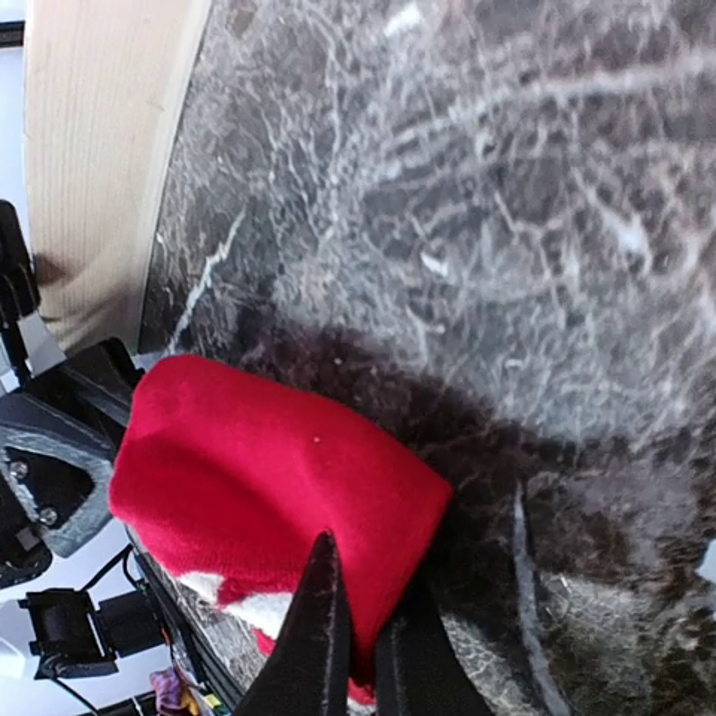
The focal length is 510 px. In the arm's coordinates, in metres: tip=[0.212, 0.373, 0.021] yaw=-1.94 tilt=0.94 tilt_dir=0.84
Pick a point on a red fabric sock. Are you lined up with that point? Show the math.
Red fabric sock: at (240, 466)
Going straight down, the gripper lands at: (427, 510)
Offset right in the image ≈ -0.028 m
Offset up in the image ≈ 0.005 m
Image right, in the arm's axes = (cos(yaw), sin(yaw)) = (cos(-1.94), sin(-1.94)) = (-0.361, -0.933)
Image up, in the arm's axes = (-sin(yaw), cos(yaw)) = (0.933, -0.361)
Move = offset right × image right + offset up × image up = -0.028 × (-0.361, -0.933) + 0.005 × (0.933, -0.361) = (0.015, 0.024) m
New position = tip + move = (0.212, 0.373) + (0.015, 0.024) = (0.227, 0.397) m
Distance to move = √(0.015² + 0.024²) = 0.028 m
Lined up (within 0.02 m)? 0.028 ≥ 0.02, so no
